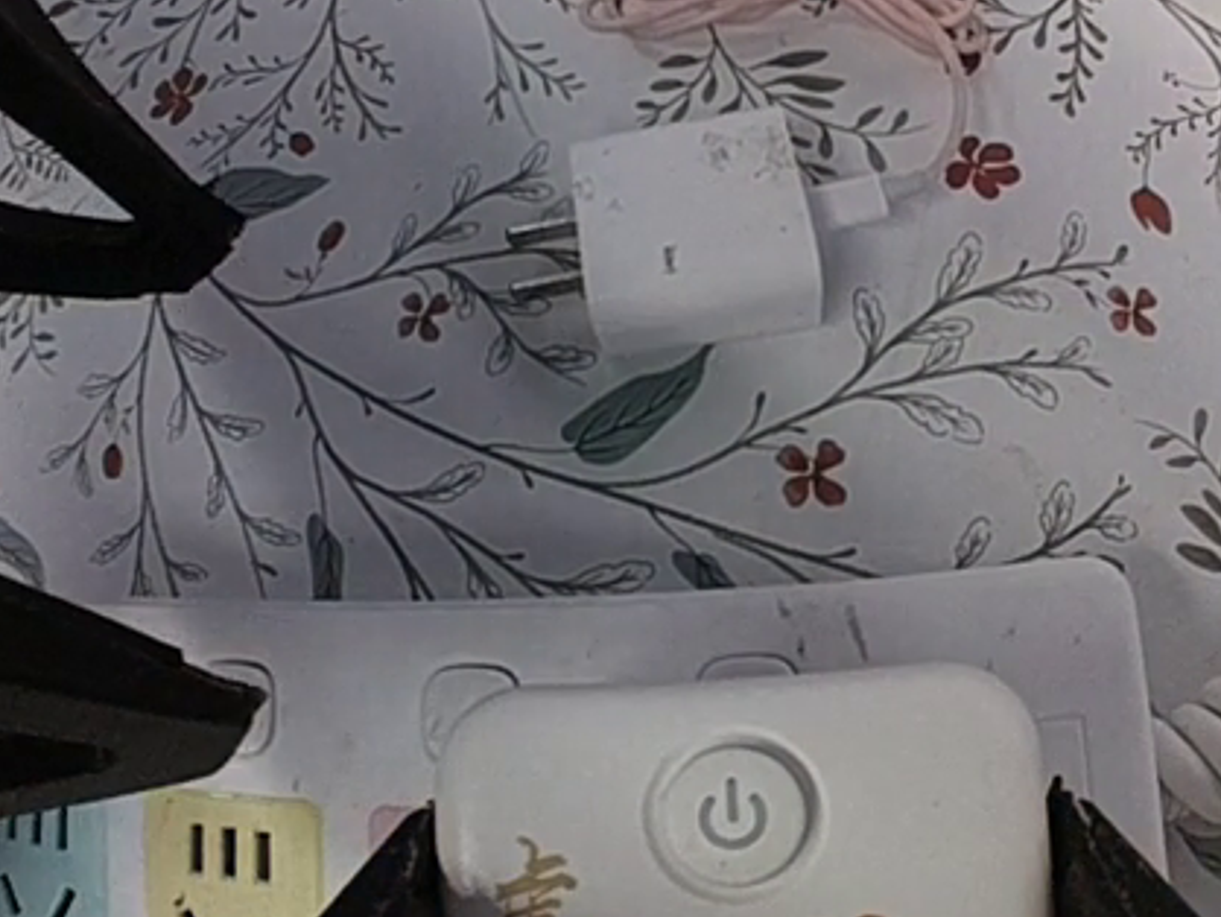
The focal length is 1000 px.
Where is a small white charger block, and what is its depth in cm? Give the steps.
Position in the image: (696, 235)
Endpoints: (579, 248), (810, 216)
Apparent size = √((810 - 579)² + (248 - 216)²) = 233 px
Actual size ≈ 4.2 cm
Distance from the camera = focal length × actual size / apparent size = 1000 × 4.2 / 233 = 18.0 cm
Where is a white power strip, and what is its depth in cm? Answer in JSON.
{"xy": [372, 681], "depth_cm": 14.1}
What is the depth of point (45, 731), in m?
0.07
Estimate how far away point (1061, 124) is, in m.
0.22
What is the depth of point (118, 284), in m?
0.14
